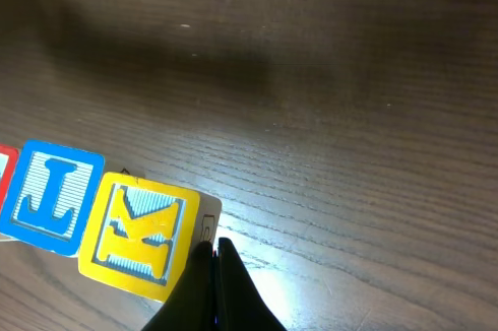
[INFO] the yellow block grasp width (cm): 2.8
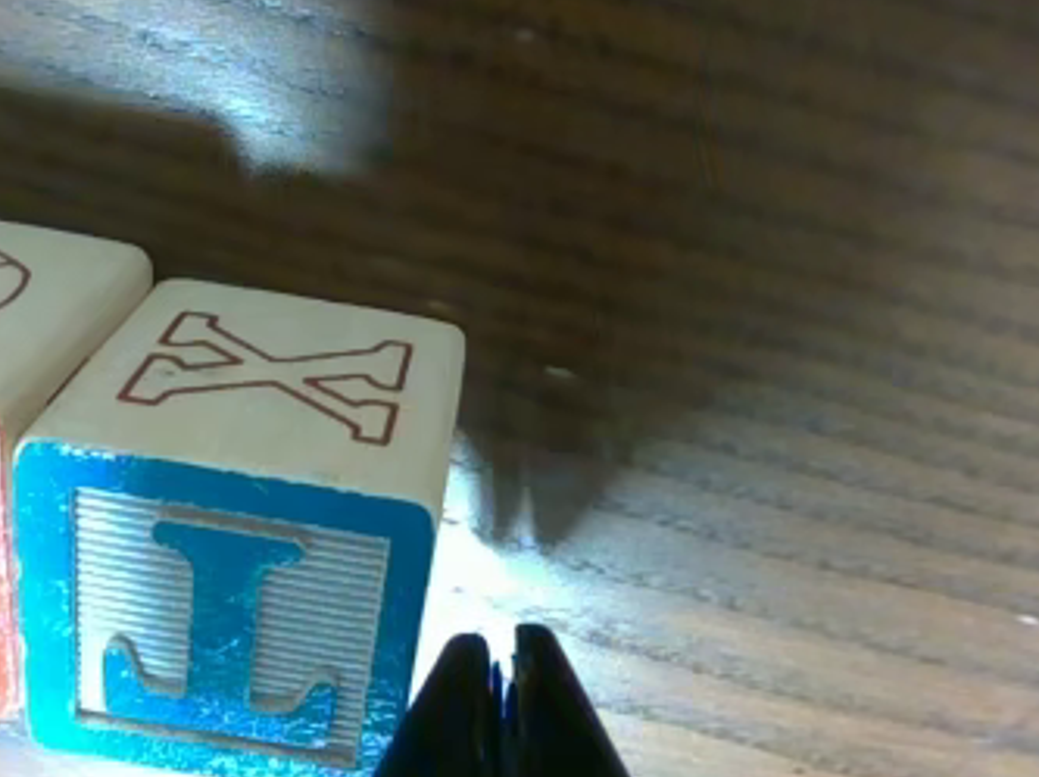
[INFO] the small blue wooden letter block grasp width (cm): 3.0
